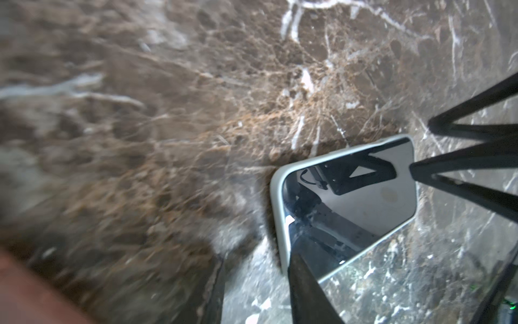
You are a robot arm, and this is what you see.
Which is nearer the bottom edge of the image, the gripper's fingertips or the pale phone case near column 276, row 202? The gripper's fingertips are closer to the bottom edge than the pale phone case near column 276, row 202.
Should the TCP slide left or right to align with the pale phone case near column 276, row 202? Easy: right.
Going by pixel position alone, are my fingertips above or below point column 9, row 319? In the camera image, the fingertips are above point column 9, row 319.
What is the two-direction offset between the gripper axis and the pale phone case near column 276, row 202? Shift 0.5 inches right and 0.8 inches up.
